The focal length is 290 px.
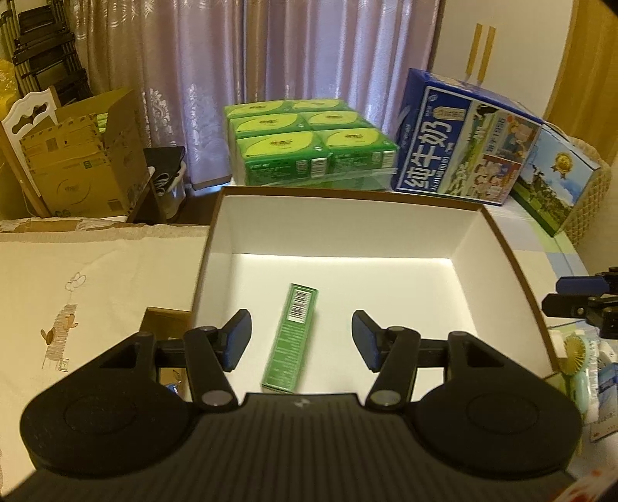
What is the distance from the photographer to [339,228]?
36.8 centimetres

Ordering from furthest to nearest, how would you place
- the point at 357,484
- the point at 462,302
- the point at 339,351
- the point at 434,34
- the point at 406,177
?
the point at 434,34
the point at 406,177
the point at 462,302
the point at 339,351
the point at 357,484

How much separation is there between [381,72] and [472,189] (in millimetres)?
972

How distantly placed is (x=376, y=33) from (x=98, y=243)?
1.397 metres

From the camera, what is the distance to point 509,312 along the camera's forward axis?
0.901 ft

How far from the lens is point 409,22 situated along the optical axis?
0.994 meters

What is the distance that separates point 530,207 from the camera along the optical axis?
0.531 metres

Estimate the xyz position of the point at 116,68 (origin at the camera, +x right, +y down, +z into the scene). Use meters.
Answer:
(-0.976, -0.929, 1.064)

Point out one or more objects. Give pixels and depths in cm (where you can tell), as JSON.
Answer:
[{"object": "cardboard box", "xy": [85, 154], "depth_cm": 70.0}, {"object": "long green carton", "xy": [299, 304], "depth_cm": 29.1}, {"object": "blue milk case", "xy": [464, 143], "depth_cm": 44.0}, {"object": "box stand wrapped green packs", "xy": [309, 150], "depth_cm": 42.5}, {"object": "small green fan", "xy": [576, 348]}]

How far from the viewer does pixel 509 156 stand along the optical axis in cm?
44.5

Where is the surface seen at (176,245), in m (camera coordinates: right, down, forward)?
(-0.355, 0.002, 0.762)

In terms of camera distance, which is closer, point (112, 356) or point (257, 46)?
point (112, 356)

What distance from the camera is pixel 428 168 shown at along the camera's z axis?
0.490 m

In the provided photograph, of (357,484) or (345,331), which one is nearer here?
(357,484)

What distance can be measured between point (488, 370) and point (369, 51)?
1.418 m

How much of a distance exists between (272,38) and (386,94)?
616 millimetres

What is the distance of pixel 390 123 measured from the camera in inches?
55.16

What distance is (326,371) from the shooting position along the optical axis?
0.300 meters
